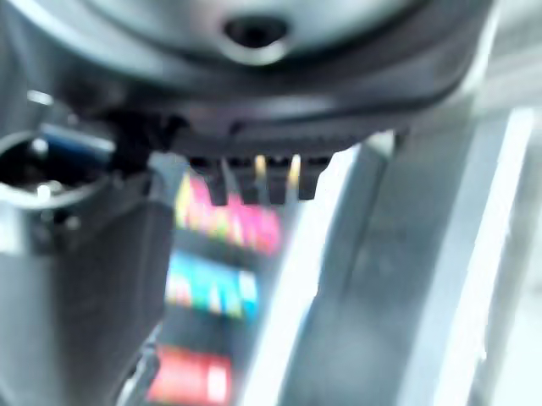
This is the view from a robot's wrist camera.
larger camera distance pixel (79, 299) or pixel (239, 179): pixel (239, 179)
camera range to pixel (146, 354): 4.3 inches
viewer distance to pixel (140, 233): 2.9 inches
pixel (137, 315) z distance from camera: 3.2 inches
